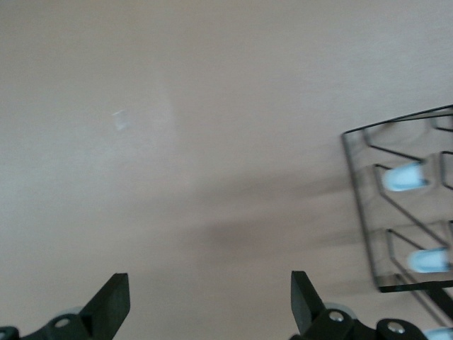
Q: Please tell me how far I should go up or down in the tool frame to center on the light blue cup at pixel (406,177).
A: 0.054 meters up
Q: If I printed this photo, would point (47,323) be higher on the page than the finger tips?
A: nope
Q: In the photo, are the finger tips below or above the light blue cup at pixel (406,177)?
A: below
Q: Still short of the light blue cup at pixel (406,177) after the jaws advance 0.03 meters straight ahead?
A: yep
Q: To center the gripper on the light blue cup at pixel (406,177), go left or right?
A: right
